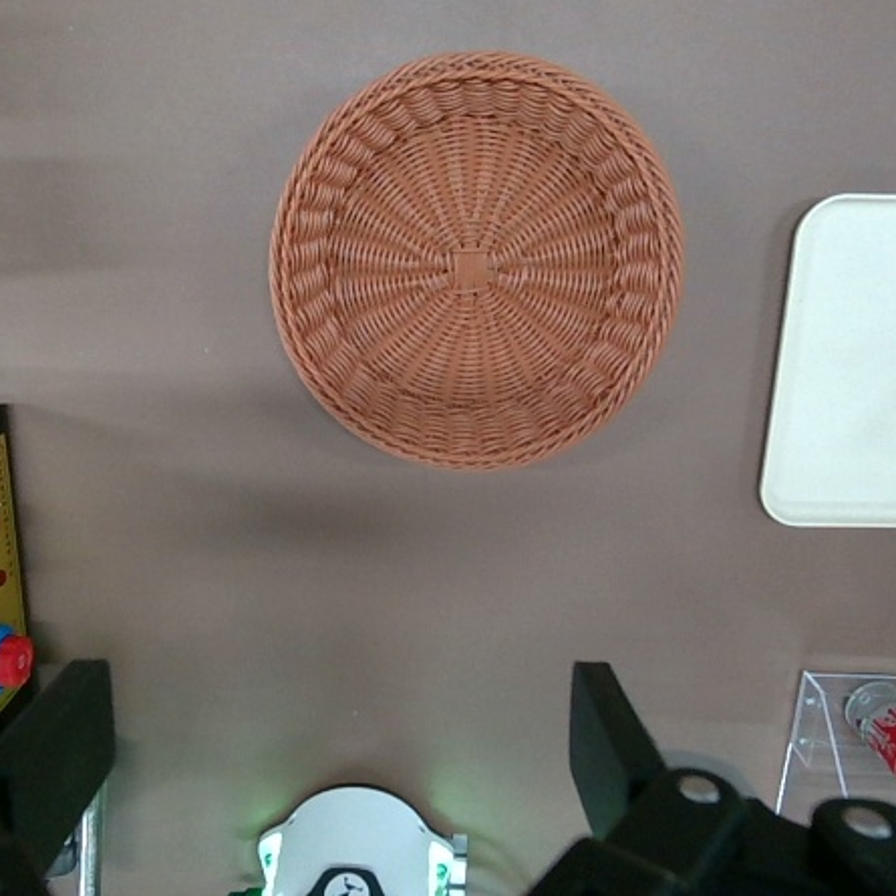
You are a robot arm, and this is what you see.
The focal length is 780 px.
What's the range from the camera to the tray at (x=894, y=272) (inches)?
23.5 in.
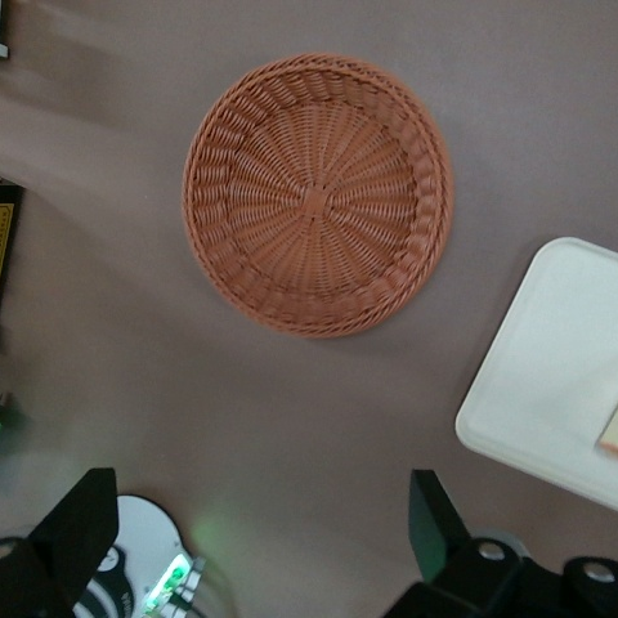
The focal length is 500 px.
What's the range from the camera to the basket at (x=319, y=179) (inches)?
22.1 in.
